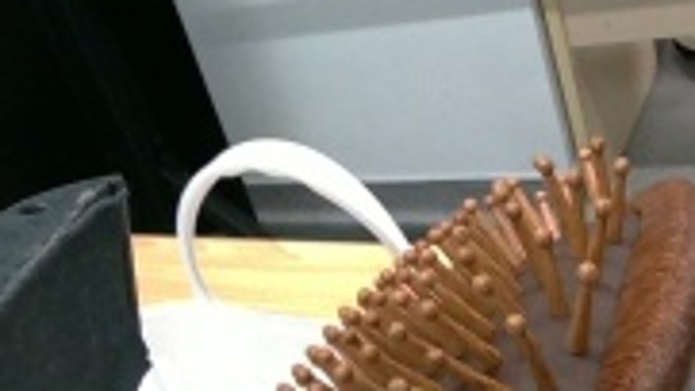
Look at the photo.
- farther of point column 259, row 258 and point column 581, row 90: Point column 581, row 90
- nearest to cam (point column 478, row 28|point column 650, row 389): Point column 650, row 389
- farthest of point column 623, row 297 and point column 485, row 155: Point column 485, row 155
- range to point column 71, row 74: 1.51 m
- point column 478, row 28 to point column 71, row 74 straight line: 0.72 m
